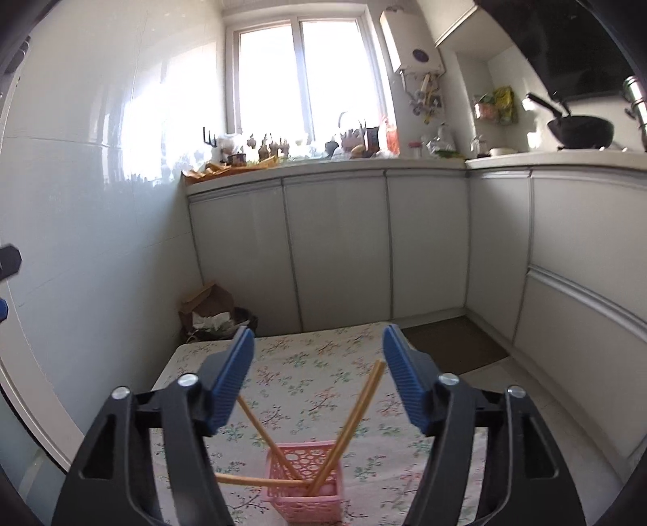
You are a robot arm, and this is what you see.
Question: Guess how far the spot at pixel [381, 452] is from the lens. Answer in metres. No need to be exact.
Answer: It's 0.28 m away.

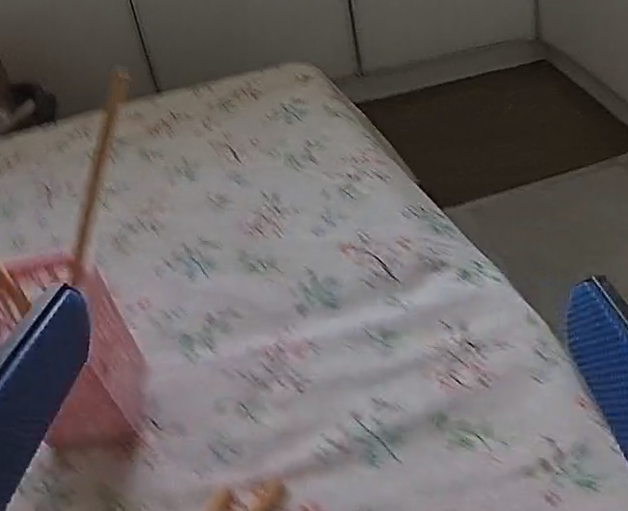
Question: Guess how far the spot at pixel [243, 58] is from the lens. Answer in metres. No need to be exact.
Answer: It's 1.07 m away.

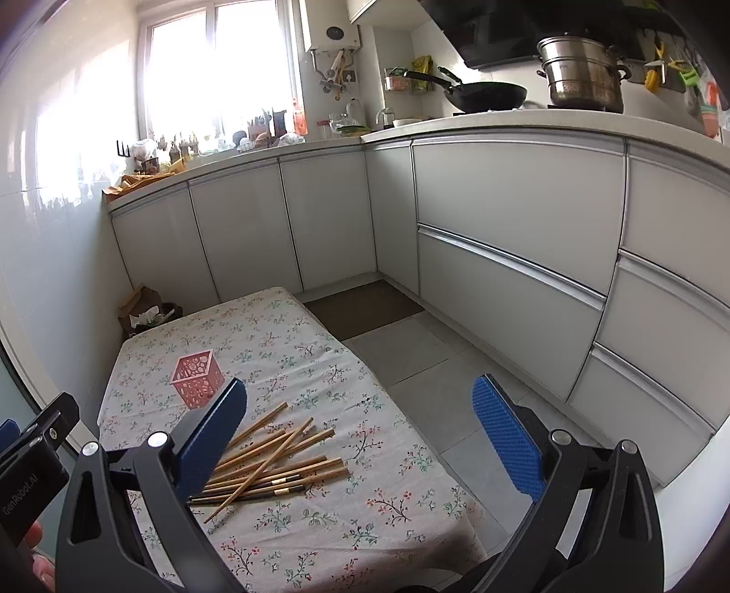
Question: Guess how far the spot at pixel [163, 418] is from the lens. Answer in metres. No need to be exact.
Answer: It's 0.42 m away.

